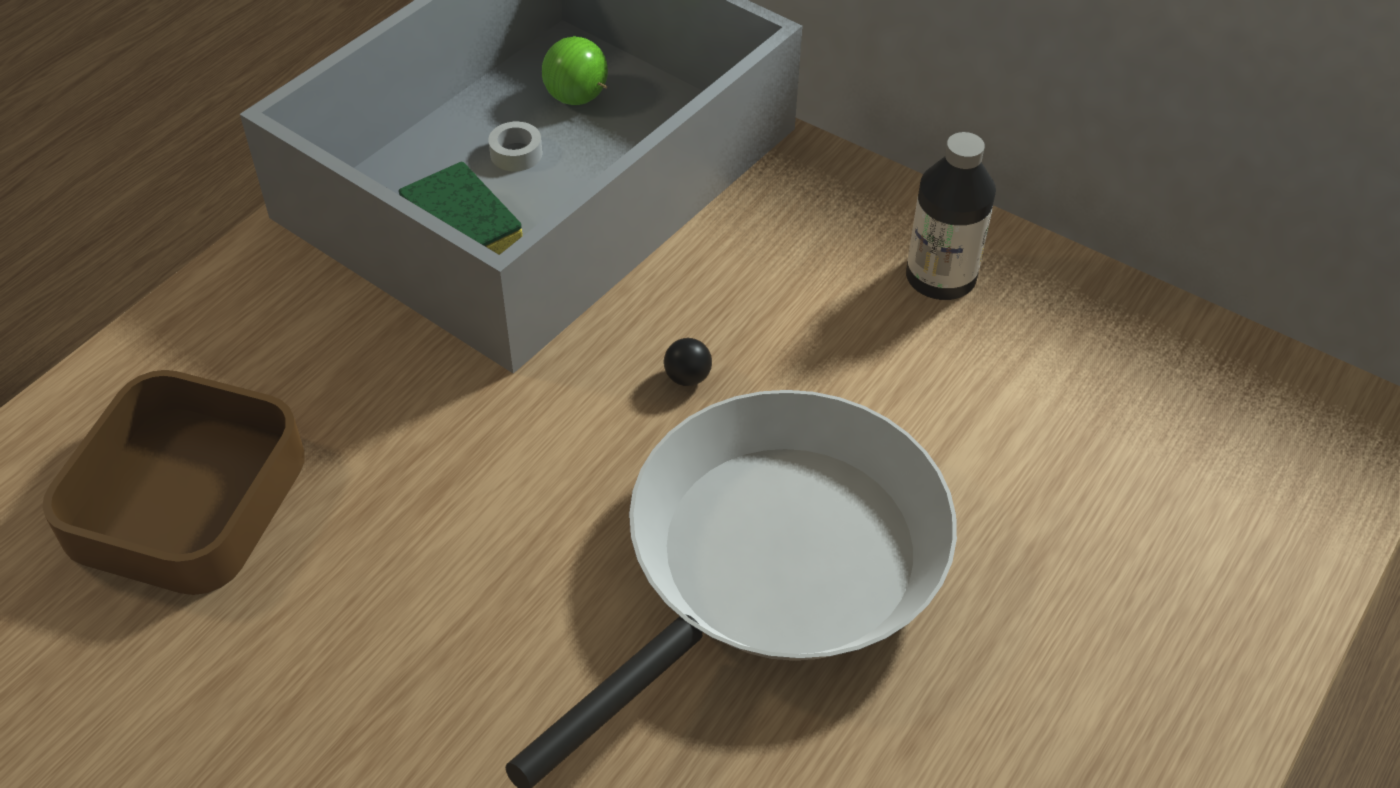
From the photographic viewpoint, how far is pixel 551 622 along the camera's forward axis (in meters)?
1.095

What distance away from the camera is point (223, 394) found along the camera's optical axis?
1182 mm

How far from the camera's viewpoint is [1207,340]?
4.202 ft

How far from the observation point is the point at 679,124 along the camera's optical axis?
4.171ft

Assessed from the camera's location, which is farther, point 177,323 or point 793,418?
point 177,323

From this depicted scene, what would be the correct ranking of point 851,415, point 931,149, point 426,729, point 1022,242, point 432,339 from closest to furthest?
point 426,729 < point 851,415 < point 432,339 < point 1022,242 < point 931,149

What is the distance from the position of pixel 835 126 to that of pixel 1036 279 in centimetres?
55.7

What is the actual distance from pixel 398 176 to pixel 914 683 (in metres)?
0.681

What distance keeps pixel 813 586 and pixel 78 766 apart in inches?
20.67

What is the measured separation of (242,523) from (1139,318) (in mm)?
757

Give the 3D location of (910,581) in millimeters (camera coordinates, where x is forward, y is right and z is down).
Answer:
(1115, 156, 139)

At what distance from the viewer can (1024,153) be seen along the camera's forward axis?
1674 mm

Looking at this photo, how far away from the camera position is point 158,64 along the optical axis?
2.847 metres

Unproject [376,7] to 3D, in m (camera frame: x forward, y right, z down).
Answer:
(2.970, -0.639, -0.763)

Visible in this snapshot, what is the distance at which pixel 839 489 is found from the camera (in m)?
1.170

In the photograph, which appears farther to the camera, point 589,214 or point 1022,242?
point 1022,242

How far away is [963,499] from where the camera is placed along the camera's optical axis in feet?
3.839

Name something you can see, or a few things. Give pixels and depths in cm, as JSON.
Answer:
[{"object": "tray", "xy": [176, 481], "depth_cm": 117.0}, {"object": "pan", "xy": [773, 542], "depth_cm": 113.7}]
